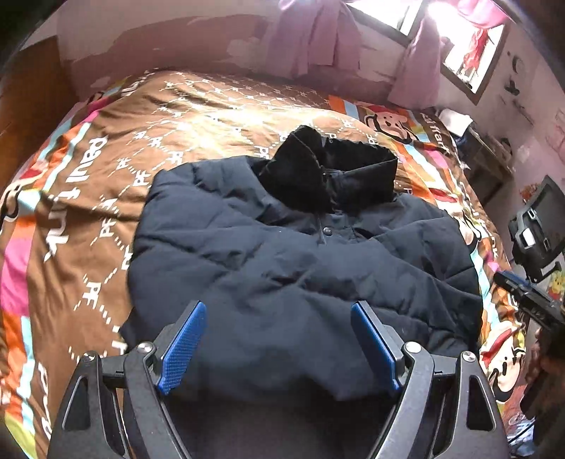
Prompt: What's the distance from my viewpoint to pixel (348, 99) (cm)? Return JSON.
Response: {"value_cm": 79.9}

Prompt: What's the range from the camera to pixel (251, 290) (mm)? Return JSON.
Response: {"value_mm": 186}

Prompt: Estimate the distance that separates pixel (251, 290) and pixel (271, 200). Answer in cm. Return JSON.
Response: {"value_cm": 13.3}

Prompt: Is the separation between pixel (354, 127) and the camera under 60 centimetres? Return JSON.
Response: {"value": true}

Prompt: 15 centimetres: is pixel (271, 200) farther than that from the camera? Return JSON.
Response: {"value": true}

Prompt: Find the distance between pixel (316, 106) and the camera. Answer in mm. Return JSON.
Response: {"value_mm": 645}

